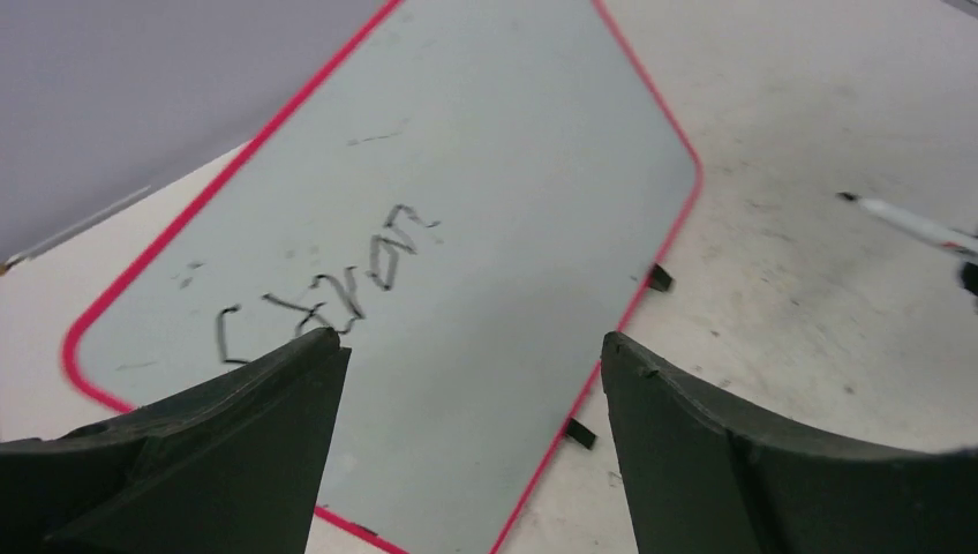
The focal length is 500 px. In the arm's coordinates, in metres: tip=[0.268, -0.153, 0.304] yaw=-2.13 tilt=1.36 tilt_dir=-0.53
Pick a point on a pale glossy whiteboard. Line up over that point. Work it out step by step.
Pale glossy whiteboard: at (483, 120)
Where the gripper would land: (520, 459)
Offset right in the image ≈ -0.013 m
Offset up in the image ≈ 0.204 m
Image right, in the arm's axes = (cos(yaw), sin(yaw)) = (cos(-2.13), sin(-2.13)) = (-0.531, -0.848)
Image up, in the arm's axes = (-sin(yaw), cos(yaw)) = (0.848, -0.531)
Move = offset right × image right + offset up × image up = -0.013 × (-0.531, -0.848) + 0.204 × (0.848, -0.531) = (0.180, -0.097) m
New position = tip + move = (0.268, -0.153) + (0.180, -0.097) = (0.448, -0.250) m
Length of the move = √(0.180² + (-0.097)²) = 0.204 m
Lined up before the move (within 0.02 m)? 0.204 ≥ 0.02, so no
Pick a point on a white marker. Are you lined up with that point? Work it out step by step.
White marker: at (952, 241)
Where the gripper would land: (520, 459)
Offset right in the image ≈ 0.199 m
Offset up in the image ≈ 0.062 m
Image right, in the arm's axes = (cos(yaw), sin(yaw)) = (cos(-2.13), sin(-2.13)) = (-0.531, -0.848)
Image up, in the arm's axes = (-sin(yaw), cos(yaw)) = (0.848, -0.531)
Move = offset right × image right + offset up × image up = 0.199 × (-0.531, -0.848) + 0.062 × (0.848, -0.531) = (-0.053, -0.202) m
New position = tip + move = (0.268, -0.153) + (-0.053, -0.202) = (0.215, -0.355) m
Length of the move = √((-0.053)² + (-0.202)²) = 0.209 m
Lined up (within 0.02 m)? 0.209 ≥ 0.02, so no
